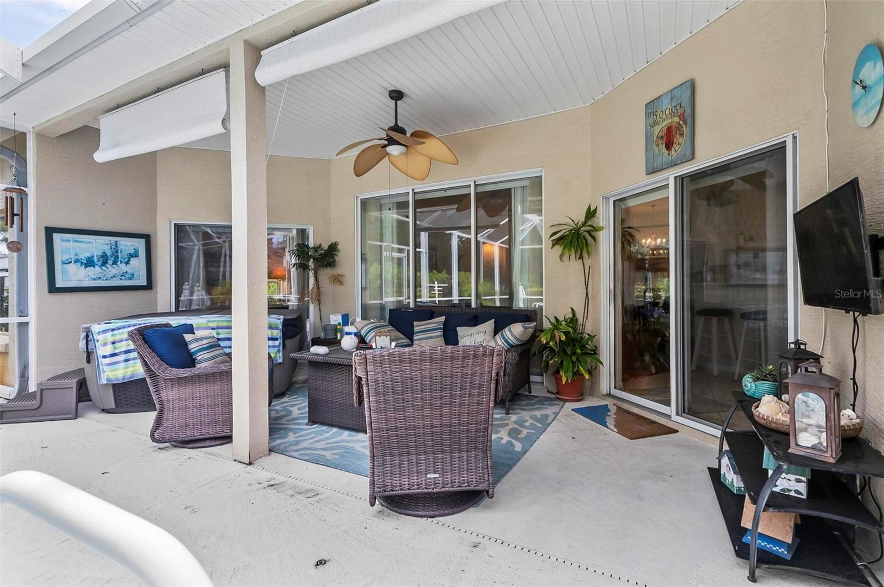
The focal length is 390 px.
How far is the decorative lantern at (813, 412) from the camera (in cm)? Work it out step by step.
Endpoints: (813, 362), (815, 459)
True size ≈ 37.1 cm
Size in pixels = √((815 − 813)² + (459 − 362)²) = 97 px
Depth = focal length × true size ÷ size in pixels = 390 × 37.1 ÷ 97 = 149.2 cm
